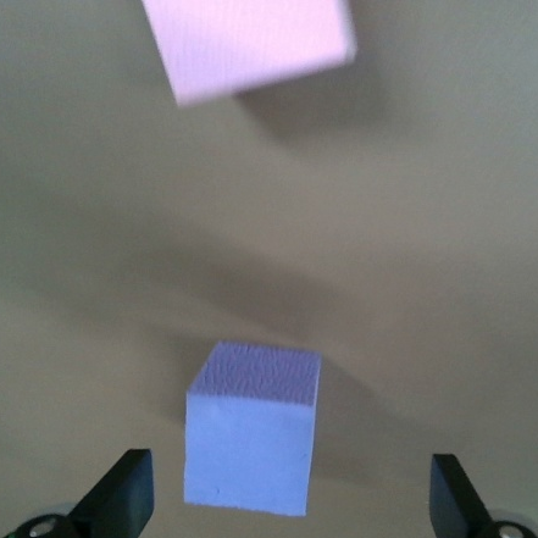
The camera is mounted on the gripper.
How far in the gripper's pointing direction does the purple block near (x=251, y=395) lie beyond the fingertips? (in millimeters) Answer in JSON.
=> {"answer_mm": 55}
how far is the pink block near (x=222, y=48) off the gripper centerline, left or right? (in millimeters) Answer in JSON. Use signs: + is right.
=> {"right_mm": -21}
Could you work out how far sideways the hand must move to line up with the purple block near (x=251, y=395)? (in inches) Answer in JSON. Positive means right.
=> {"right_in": -0.9}
